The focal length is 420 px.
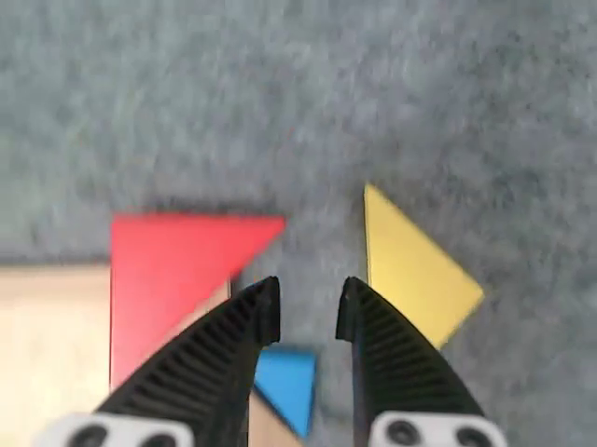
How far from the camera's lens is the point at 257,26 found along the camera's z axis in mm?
181

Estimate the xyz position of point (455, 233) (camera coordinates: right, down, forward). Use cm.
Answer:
(6.7, 0.4, 19.0)

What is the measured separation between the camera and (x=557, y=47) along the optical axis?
0.620ft

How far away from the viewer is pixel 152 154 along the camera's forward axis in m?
0.181

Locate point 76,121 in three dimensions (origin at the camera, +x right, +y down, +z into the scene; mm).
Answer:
(-98, -44, 179)

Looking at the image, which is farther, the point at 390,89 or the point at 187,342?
the point at 390,89

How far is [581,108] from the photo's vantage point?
0.191 metres

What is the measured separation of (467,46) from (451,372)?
15.3 cm

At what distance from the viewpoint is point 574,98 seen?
19.0cm

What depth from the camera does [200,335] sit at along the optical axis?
0.098m

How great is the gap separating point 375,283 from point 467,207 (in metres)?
0.055

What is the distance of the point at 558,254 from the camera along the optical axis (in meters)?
0.193

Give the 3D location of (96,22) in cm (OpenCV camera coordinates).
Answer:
(-8.9, -8.5, 17.8)

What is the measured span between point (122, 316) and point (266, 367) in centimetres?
6.3

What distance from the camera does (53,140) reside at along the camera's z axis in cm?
17.9

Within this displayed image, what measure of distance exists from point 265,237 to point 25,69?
123 millimetres

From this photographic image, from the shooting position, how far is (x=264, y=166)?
0.184 meters

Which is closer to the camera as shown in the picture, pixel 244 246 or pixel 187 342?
pixel 187 342

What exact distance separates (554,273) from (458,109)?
0.087 meters

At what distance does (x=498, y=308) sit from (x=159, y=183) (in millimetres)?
161

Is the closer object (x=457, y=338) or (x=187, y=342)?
(x=187, y=342)
